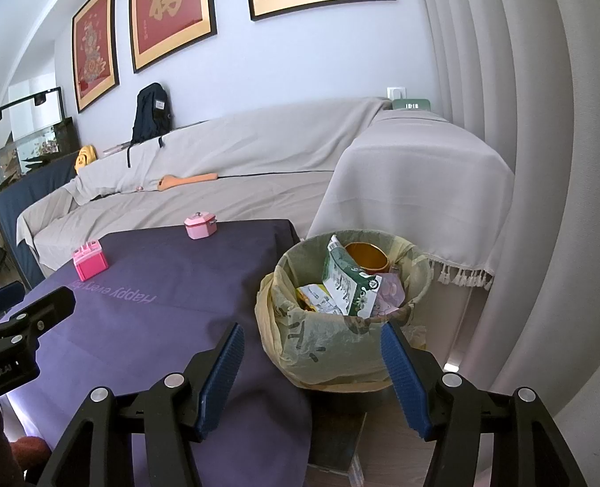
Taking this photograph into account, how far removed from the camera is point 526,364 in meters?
0.22

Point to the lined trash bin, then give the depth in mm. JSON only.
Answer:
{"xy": [347, 337], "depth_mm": 262}

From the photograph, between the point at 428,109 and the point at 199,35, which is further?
the point at 199,35

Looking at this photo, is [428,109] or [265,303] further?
[428,109]

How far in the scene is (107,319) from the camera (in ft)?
1.01

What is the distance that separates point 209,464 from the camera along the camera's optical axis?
16.7 centimetres

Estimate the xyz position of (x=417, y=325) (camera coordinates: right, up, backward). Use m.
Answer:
(0.140, -0.097, -0.295)

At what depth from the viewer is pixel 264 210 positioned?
2.348ft

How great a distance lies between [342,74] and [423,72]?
1.218ft

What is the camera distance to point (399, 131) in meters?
0.48

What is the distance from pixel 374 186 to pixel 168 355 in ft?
1.25

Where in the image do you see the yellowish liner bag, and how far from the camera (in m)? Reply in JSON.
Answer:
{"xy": [311, 341], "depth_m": 0.265}

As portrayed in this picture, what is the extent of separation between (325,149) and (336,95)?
35.2 cm

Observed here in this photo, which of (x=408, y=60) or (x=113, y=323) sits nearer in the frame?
(x=113, y=323)

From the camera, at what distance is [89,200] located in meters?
1.59

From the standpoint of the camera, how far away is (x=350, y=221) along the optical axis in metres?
0.46

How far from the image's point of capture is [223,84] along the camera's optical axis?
1258 mm

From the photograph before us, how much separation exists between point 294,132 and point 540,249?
965 millimetres

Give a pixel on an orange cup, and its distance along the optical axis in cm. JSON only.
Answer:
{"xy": [366, 256], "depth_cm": 43.8}

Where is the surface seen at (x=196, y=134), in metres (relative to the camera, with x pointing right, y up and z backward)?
(-0.505, 0.535, -1.189)
